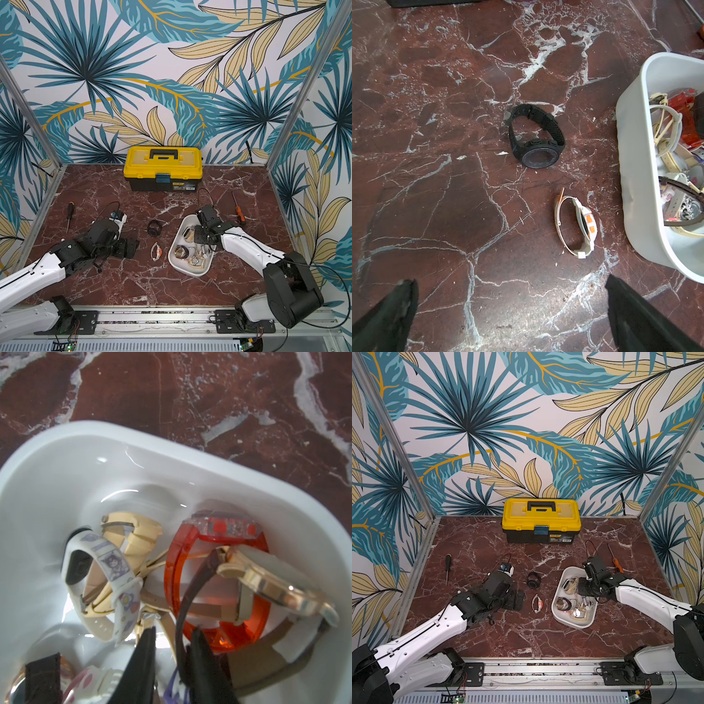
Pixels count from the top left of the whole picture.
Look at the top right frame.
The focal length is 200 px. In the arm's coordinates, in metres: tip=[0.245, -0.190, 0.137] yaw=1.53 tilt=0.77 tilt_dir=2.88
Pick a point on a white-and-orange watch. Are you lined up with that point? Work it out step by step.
White-and-orange watch: at (577, 226)
Where the gripper would land if lowered straight down: (487, 258)
Error right in the image ≈ 0.108 m
Error up in the image ≈ 0.032 m
Image right, in the arm's axes = (cos(yaw), sin(yaw)) = (cos(1.53), sin(1.53)) = (0.041, 0.999)
Image up, in the arm's axes = (-sin(yaw), cos(yaw)) = (-0.999, 0.041)
Move = error right · image right + error up · image up = 0.108 · (0.041, 0.999) + 0.032 · (-0.999, 0.041) = (-0.028, 0.109) m
Goal = tip + move = (0.245, -0.190) + (-0.028, 0.109) = (0.217, -0.081) m
Distance to move = √((-0.028)² + 0.109²) = 0.113 m
Lined up (within 0.02 m)? 0.113 ≥ 0.02, so no
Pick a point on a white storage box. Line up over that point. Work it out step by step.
White storage box: at (632, 188)
Where the gripper would land if lowered straight down: (487, 258)
Error right in the image ≈ 0.165 m
Error up in the image ≈ 0.072 m
Image right, in the arm's axes = (cos(yaw), sin(yaw)) = (cos(1.53), sin(1.53)) = (0.041, 0.999)
Image up, in the arm's axes = (-sin(yaw), cos(yaw)) = (-0.999, 0.041)
Move = error right · image right + error up · image up = 0.165 · (0.041, 0.999) + 0.072 · (-0.999, 0.041) = (-0.065, 0.168) m
Goal = tip + move = (0.245, -0.190) + (-0.065, 0.168) = (0.180, -0.022) m
Distance to move = √((-0.065)² + 0.168²) = 0.180 m
Lined up already (within 0.02 m)? 0.180 ≥ 0.02, so no
